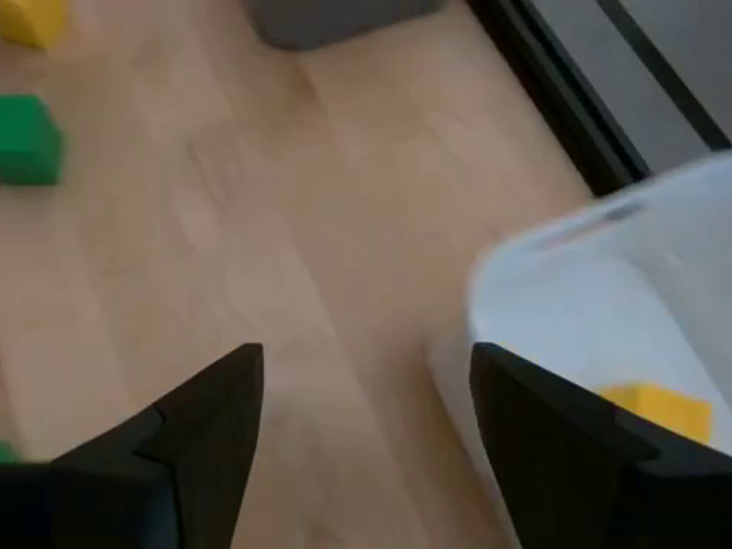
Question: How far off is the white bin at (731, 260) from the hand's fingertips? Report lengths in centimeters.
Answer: 18.2 centimetres.

